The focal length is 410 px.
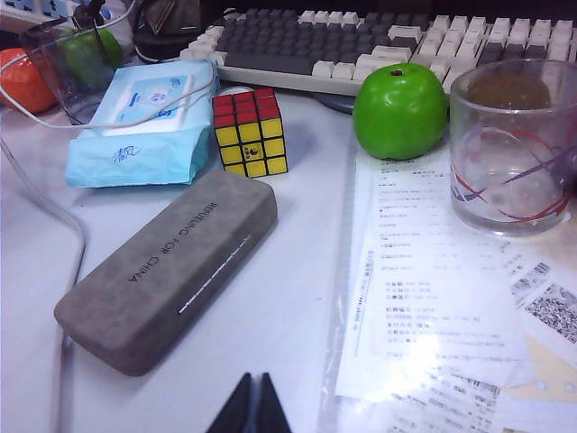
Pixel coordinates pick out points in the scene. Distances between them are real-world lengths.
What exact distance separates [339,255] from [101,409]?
173 millimetres

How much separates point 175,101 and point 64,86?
145 millimetres

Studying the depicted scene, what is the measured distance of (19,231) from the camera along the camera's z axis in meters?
0.354

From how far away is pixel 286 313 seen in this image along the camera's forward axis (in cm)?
26.2

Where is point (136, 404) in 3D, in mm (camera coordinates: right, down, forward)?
(-88, 106, 230)

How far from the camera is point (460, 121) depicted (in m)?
0.248

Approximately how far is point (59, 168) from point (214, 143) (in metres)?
0.161

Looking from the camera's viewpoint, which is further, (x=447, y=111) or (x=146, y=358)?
(x=447, y=111)

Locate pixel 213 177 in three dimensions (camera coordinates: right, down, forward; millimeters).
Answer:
(-64, -30, 326)

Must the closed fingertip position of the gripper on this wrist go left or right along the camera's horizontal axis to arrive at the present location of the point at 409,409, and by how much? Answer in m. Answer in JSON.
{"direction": "right", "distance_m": 0.067}

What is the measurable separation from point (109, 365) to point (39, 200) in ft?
0.692

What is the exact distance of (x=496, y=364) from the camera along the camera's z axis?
0.702 ft

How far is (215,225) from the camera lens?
283 mm

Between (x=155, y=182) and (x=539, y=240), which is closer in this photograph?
(x=539, y=240)

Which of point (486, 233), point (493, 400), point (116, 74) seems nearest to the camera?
point (493, 400)

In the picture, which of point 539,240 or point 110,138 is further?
point 110,138

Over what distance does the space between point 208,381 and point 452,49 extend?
1.276 ft

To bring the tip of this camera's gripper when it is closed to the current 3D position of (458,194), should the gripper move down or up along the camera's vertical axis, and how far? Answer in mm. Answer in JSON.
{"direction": "up", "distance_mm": 51}

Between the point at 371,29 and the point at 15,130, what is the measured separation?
44.2cm

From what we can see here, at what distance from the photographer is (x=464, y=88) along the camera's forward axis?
10.37 inches

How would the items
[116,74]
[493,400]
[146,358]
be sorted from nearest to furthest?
[493,400] < [146,358] < [116,74]

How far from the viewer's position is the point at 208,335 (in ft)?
0.845

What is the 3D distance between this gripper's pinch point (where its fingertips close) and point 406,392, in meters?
0.143

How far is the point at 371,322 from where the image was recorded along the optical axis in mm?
243

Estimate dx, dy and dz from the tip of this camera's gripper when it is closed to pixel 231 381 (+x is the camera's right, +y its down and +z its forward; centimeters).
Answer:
(-2.7, 5.7, 13.8)

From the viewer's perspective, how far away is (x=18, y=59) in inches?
18.84

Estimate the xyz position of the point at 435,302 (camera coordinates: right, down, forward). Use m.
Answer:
(0.085, 0.052, 0.245)
